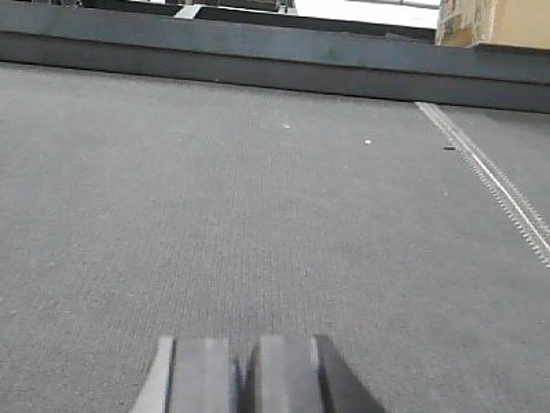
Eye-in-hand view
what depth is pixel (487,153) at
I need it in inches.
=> 29.9 inches.
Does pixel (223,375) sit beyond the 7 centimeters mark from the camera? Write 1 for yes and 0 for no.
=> 1
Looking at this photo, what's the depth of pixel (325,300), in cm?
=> 43.4 centimeters.
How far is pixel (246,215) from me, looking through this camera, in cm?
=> 54.3 centimeters.
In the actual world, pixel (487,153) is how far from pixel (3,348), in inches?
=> 22.4 inches.
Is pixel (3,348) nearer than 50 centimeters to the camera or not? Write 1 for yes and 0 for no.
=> 1
